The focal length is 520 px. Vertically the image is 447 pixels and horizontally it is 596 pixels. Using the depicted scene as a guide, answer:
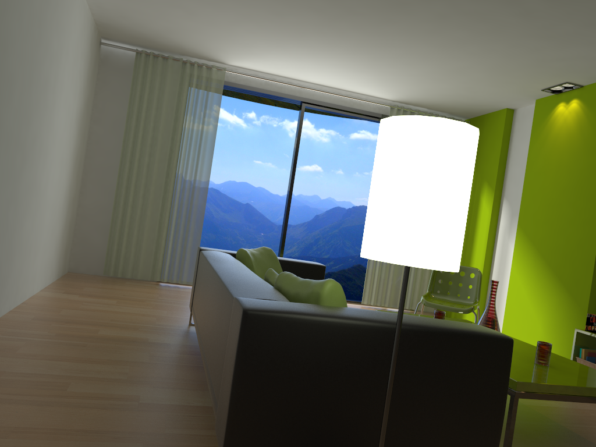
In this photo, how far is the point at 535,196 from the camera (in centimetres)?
540

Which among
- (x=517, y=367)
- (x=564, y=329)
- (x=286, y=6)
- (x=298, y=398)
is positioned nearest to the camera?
(x=298, y=398)

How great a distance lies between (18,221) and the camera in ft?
11.7

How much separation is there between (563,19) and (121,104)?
4.49m

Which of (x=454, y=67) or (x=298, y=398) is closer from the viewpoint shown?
(x=298, y=398)

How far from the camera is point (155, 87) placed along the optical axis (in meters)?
5.85

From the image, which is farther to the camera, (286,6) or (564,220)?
(564,220)

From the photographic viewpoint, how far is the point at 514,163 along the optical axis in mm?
5977

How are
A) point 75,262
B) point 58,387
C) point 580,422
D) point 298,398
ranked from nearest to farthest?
point 298,398 < point 58,387 < point 580,422 < point 75,262

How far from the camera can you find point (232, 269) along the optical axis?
8.93 feet

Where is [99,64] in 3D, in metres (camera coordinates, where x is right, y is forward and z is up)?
(-2.24, 5.83, 1.80)

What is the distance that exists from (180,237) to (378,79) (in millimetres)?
2870

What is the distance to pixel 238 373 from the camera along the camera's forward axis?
162cm

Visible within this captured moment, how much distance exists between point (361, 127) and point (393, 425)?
11416 mm

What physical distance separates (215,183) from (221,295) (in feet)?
33.6

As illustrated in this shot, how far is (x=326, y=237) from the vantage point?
12733 mm

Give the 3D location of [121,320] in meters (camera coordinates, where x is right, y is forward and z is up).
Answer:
(-1.33, 3.90, -0.73)

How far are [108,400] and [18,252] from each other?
1.86 metres

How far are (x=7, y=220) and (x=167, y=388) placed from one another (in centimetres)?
165

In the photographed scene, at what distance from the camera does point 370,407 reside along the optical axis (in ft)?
5.68

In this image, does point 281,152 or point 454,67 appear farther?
point 281,152

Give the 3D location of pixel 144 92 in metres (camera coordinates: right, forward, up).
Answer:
(-1.73, 5.82, 1.48)

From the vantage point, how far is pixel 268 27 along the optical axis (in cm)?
466
